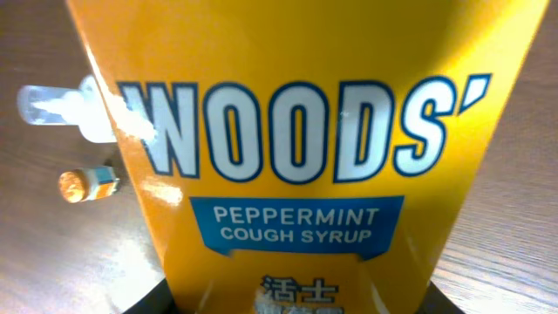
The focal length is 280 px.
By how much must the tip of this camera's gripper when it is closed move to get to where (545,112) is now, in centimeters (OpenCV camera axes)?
(21.3, -6.9, 12.7)

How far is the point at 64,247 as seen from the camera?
16.75 inches

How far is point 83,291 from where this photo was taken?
0.418 meters

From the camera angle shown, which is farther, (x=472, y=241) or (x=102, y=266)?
(x=102, y=266)

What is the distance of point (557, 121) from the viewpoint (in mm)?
220

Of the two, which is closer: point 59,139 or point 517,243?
point 517,243

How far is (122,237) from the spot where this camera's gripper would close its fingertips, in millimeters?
365

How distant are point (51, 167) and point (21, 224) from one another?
0.410 feet

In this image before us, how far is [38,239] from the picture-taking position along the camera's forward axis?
444 millimetres

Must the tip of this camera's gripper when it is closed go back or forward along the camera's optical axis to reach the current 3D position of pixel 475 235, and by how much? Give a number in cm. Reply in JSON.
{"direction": "forward", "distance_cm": 15.0}

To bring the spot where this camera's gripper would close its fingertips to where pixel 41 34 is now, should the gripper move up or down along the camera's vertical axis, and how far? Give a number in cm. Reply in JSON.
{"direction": "up", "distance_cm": 21.1}

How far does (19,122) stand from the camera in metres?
0.437

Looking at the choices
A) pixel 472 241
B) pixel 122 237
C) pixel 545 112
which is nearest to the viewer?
pixel 545 112

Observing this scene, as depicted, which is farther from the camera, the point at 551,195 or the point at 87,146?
the point at 87,146

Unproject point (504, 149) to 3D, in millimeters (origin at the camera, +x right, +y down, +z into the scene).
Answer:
(189, -5, 233)

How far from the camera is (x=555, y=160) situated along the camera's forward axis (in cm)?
22.2

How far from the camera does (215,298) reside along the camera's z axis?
6.4cm

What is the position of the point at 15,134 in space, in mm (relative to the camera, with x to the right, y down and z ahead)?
(-413, -34, 443)

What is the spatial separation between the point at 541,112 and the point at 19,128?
650mm

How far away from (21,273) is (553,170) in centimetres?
71.2

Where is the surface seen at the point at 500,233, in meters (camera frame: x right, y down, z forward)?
(0.191, 0.066, 0.239)

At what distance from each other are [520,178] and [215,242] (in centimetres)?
27.6

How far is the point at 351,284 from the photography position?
0.059 meters

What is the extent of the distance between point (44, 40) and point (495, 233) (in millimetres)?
596

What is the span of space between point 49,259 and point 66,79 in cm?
28.0

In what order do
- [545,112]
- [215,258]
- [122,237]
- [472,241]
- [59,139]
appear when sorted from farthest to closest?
1. [59,139]
2. [122,237]
3. [472,241]
4. [545,112]
5. [215,258]

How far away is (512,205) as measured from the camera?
0.234 m
